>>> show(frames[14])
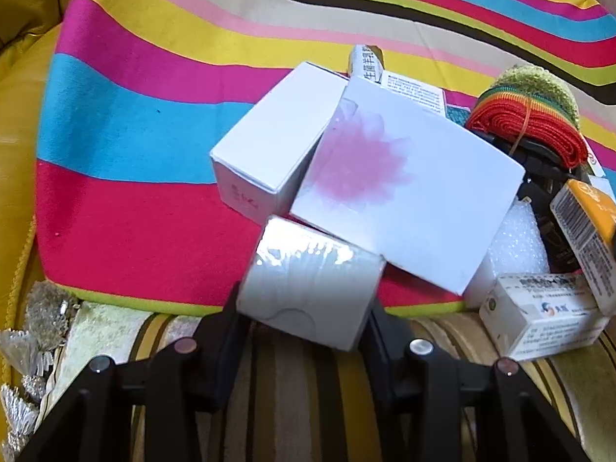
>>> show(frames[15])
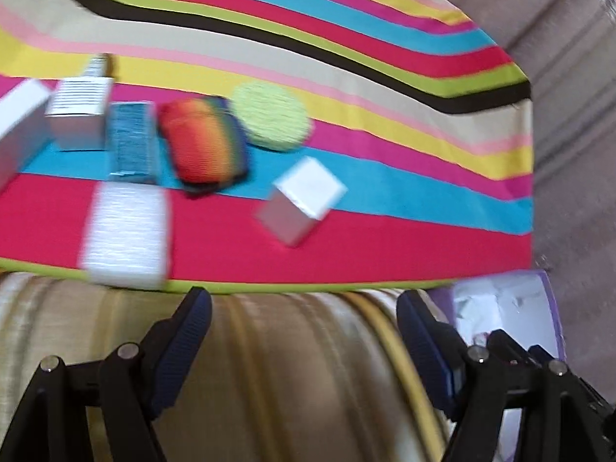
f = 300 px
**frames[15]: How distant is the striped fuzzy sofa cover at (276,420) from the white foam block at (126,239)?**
Approx. 0.12m.

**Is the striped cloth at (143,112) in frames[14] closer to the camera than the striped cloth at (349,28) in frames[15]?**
Yes.

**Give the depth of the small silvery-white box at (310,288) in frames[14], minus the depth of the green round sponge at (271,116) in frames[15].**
-0.16m.

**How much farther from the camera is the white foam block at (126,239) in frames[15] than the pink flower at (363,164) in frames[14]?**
0.02m.

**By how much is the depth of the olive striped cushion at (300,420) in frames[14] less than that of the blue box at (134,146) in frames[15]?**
0.09m.

